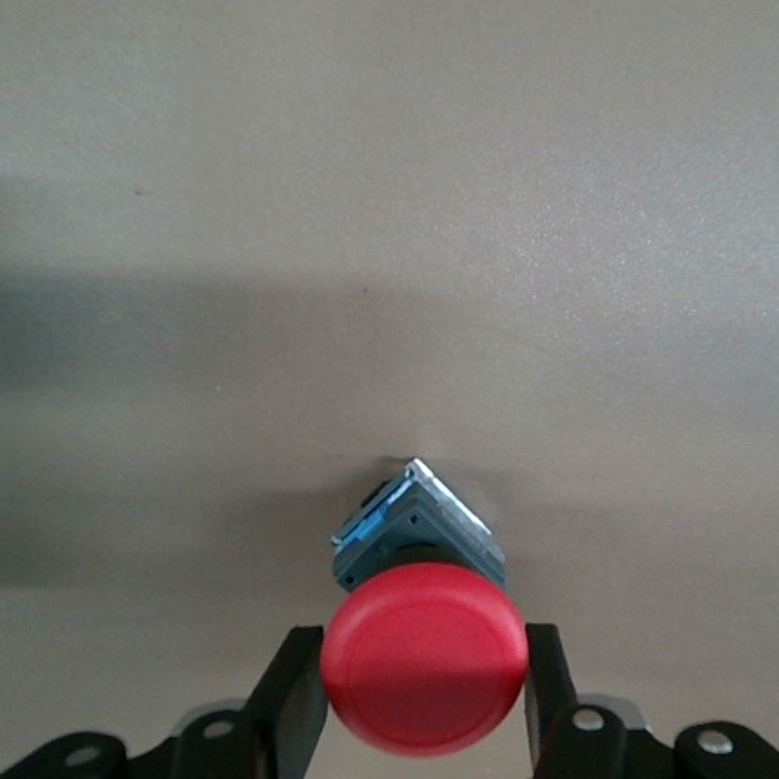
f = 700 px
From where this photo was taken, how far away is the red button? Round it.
5 in.
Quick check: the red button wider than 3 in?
No.
